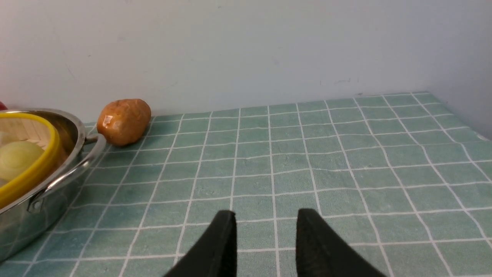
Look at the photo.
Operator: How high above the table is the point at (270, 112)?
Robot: Its height is 0.0cm.
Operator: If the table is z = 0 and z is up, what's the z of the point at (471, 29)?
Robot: It's 9.8cm up.
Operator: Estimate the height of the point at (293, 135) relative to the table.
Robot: Its height is 0.0cm.
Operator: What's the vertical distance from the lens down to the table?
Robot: It's 25.5cm up.
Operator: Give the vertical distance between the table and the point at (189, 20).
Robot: Its height is 15.5cm.
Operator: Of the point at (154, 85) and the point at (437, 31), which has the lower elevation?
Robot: The point at (154, 85) is lower.
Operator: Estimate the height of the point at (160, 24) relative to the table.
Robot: It's 15.3cm up.
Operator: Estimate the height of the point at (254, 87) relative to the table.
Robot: It's 3.6cm up.
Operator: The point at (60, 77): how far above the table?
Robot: Its height is 8.5cm.
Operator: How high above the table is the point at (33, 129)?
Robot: It's 6.7cm up.
